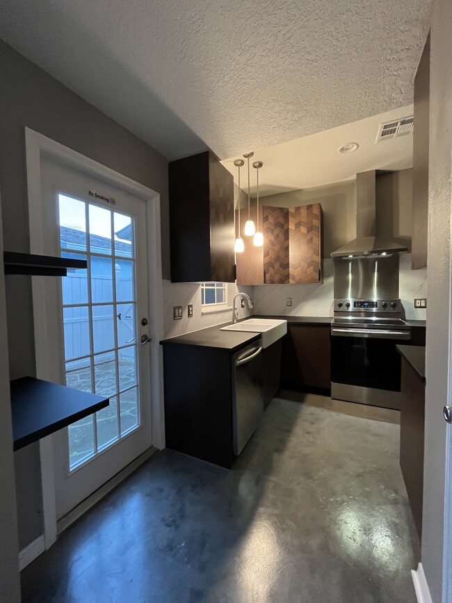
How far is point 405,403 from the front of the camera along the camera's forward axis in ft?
4.79

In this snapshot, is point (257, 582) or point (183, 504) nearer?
point (257, 582)

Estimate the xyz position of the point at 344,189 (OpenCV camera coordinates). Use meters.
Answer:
(1.58, -1.49, 3.14)

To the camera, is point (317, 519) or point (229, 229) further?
point (229, 229)

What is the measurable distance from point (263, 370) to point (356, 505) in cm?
111

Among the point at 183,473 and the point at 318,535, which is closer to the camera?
the point at 318,535

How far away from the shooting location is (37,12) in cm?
99

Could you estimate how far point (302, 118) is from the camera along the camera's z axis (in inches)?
63.3

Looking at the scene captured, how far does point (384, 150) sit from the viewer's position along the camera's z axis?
238 cm

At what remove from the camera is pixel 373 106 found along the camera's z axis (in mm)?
1514

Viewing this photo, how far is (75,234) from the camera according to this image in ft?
4.78

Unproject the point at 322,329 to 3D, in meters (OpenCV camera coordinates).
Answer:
(1.17, 0.34, 2.86)

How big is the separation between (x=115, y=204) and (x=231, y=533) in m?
2.15

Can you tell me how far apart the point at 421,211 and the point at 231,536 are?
1960 millimetres

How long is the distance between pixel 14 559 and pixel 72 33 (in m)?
1.94

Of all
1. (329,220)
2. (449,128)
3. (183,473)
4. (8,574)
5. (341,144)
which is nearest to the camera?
(8,574)

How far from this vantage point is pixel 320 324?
9.37ft

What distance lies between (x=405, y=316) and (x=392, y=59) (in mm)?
2565

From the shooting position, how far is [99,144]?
1.52m

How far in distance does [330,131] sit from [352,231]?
149cm

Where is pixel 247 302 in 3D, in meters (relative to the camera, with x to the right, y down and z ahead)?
(0.32, 0.02, 3.62)

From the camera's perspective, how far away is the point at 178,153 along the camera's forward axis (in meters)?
2.00

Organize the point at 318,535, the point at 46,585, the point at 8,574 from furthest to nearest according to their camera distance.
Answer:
the point at 318,535 → the point at 46,585 → the point at 8,574
